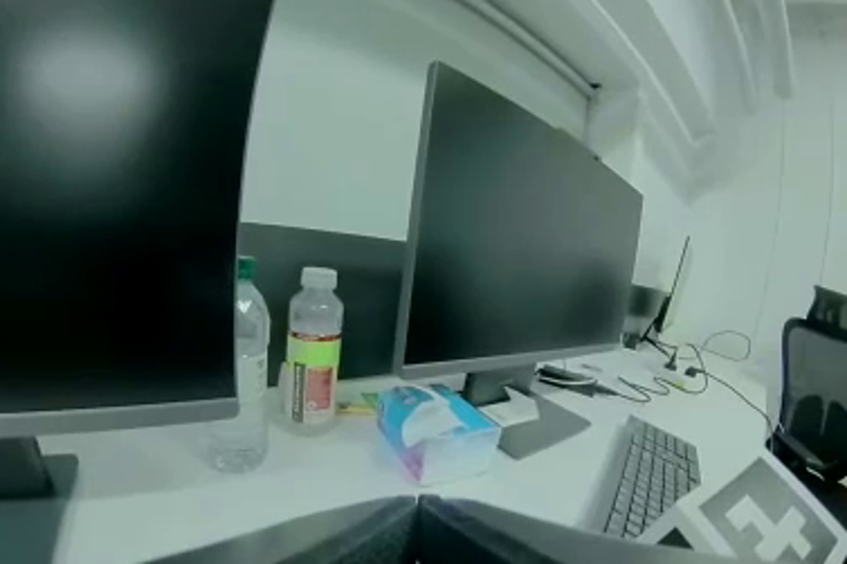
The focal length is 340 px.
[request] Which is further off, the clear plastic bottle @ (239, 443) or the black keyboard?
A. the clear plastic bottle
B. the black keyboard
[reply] B
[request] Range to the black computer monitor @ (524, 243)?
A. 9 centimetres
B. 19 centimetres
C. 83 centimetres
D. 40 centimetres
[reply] D
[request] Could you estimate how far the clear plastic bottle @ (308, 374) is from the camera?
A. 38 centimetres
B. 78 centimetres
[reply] A
